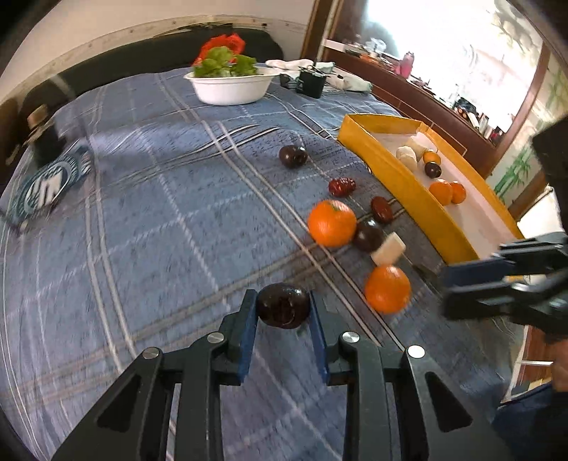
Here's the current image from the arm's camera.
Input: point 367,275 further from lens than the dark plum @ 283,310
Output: yep
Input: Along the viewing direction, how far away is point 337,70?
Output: It's roughly 50.2 cm from the lens.
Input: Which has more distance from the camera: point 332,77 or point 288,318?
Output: Point 332,77, it's more distant.
